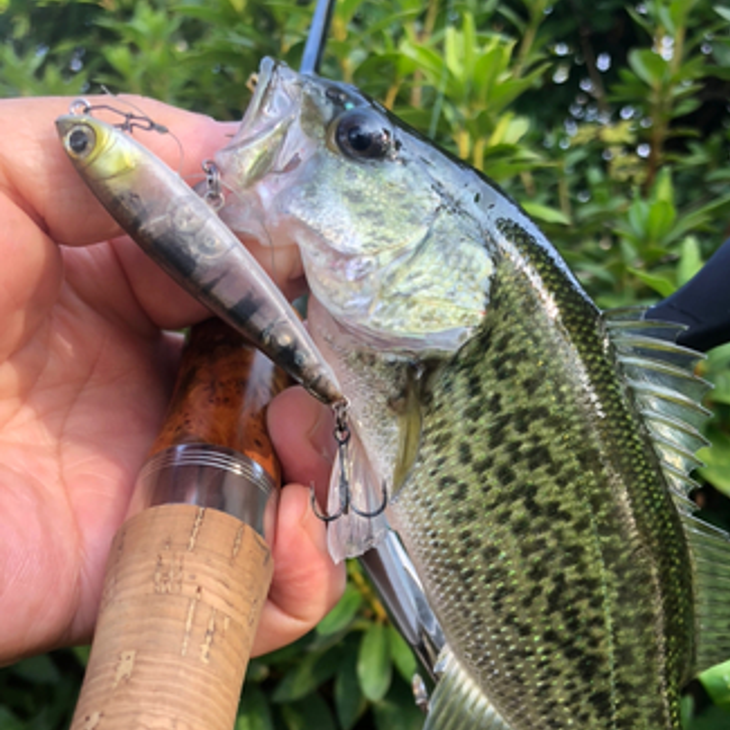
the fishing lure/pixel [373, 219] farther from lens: pixel [373, 219]
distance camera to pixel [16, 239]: 20.1 cm
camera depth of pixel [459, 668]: 21.4 cm
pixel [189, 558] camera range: 17.4 cm
